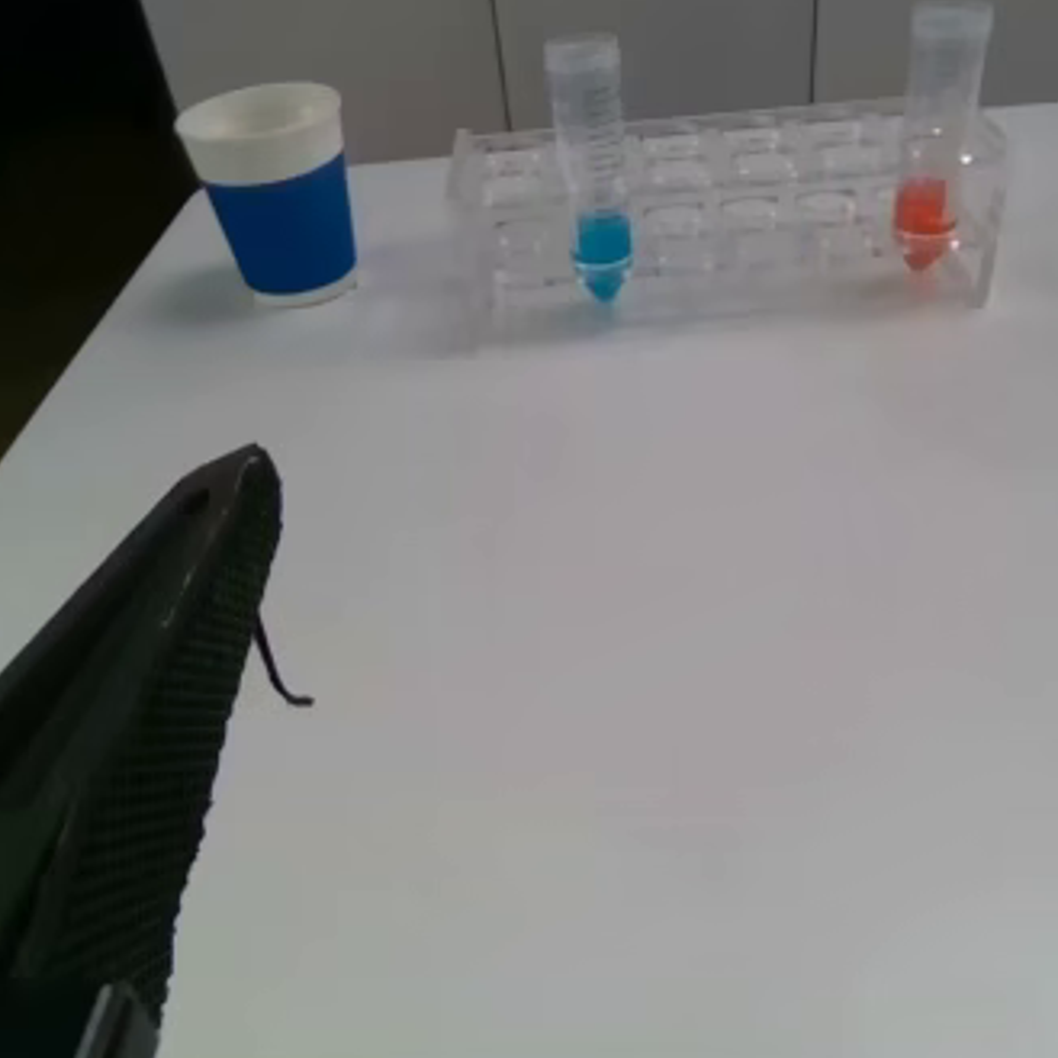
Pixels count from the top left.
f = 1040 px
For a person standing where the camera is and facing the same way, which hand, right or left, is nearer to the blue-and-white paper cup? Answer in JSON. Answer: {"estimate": "left"}
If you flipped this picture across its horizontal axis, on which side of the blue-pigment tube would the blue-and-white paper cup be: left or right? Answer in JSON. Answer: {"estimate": "left"}
